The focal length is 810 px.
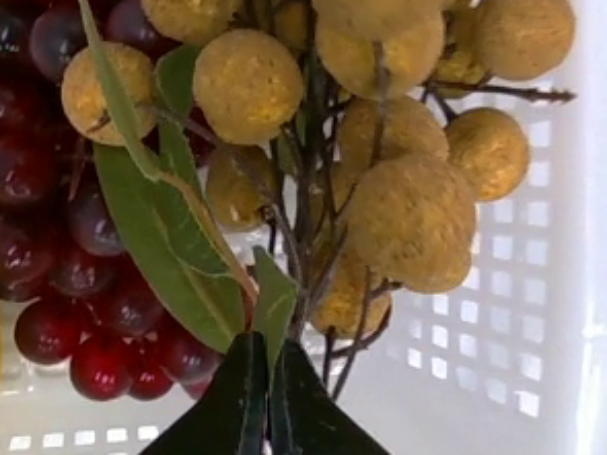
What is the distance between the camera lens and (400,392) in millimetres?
273

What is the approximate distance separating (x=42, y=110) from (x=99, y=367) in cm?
8.0

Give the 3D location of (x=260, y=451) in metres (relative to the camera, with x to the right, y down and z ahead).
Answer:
(-0.005, 0.027, 0.095)

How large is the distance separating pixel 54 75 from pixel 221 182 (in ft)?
0.203

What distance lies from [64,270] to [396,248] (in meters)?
0.114

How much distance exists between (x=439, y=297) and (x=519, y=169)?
8.6 centimetres

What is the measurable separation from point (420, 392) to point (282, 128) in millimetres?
135

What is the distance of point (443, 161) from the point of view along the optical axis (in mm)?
148

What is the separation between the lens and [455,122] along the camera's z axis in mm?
177

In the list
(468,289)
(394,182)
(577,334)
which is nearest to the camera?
(394,182)

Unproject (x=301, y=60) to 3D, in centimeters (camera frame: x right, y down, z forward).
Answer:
(-0.1, -3.3, 16.3)

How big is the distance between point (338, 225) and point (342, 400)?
155 millimetres

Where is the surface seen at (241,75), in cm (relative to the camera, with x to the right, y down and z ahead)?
(-1.1, -2.8, 14.9)

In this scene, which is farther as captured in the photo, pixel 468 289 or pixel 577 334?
pixel 468 289

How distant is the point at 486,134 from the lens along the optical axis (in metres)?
0.172

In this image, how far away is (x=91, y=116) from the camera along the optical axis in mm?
165

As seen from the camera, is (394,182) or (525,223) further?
(525,223)

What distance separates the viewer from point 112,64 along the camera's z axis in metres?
0.169

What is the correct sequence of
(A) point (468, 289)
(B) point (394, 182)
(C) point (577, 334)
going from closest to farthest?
(B) point (394, 182), (C) point (577, 334), (A) point (468, 289)

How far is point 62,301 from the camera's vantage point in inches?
9.54

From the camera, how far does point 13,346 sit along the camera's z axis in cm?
26.0

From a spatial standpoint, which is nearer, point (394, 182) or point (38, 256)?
point (394, 182)

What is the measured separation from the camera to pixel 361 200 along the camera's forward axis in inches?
5.83
